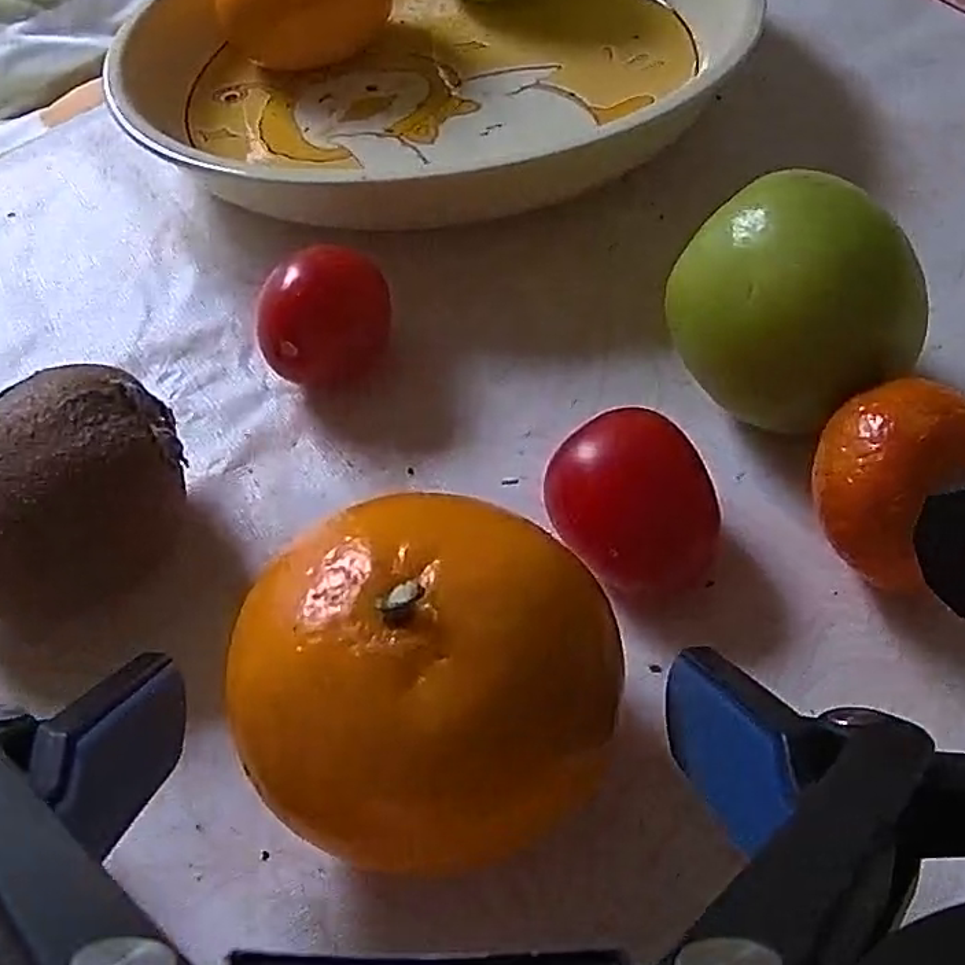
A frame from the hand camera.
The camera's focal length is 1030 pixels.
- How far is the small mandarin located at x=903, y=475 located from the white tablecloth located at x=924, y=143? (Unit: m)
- roughly 0.16 metres
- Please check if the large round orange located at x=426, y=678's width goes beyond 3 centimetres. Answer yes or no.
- yes
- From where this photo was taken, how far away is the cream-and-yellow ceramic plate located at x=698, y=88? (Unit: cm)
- roughly 24 centimetres
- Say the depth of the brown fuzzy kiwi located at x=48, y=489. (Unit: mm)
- roughly 185 millimetres
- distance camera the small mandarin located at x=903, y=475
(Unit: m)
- roughly 0.17 metres
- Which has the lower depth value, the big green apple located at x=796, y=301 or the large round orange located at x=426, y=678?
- the large round orange
